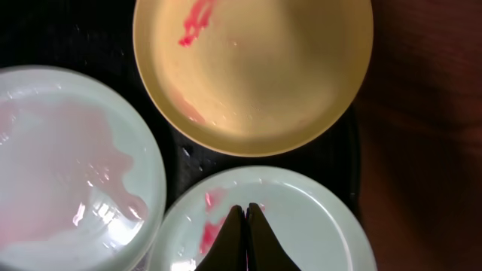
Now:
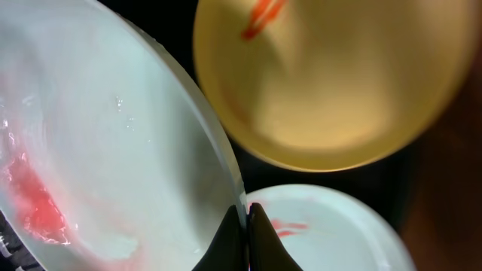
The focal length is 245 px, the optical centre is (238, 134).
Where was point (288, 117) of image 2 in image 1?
[231, 107]
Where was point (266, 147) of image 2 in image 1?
[213, 139]
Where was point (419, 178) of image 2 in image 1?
[375, 156]
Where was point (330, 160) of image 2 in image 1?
[275, 144]
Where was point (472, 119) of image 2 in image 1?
[418, 93]
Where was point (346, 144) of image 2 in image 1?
[289, 128]
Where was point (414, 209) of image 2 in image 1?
[374, 187]
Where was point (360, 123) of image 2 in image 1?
[297, 105]
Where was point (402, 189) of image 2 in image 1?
[358, 168]
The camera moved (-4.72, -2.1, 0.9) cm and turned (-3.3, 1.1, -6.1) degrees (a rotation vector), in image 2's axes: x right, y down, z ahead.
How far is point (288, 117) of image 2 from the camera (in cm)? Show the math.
Match in image 1: (231, 107)
Lens distortion: small
Without the rotation = (231, 107) rotated by (3.3, -1.1, 6.1) degrees = (230, 92)
Shift in x = 230 - 288 = -58 px
Pixels from centre = 230 - 238 = -8 px
Depth = (focal length × move right - pixels from centre × move ahead) / shift = (245 × (-4.72) - (-8) × 0.9) / (-58) = (-1156.4 - (-7.2)) / (-58) = -1149.2 / (-58) = 19.8 cm
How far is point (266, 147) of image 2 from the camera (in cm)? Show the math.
Match in image 1: (213, 139)
Lens distortion: small
Without the rotation = (213, 139) rotated by (3.3, -1.1, 6.1) degrees = (209, 122)
Shift in x = 209 - 266 = -57 px
Pixels from centre = 209 - 238 = -29 px
Depth = (focal length × move right - pixels from centre × move ahead) / shift = (245 × (-4.72) - (-29) × 0.9) / (-57) = (-1156.4 - (-26.1)) / (-57) = -1130.3 / (-57) = 19.8 cm
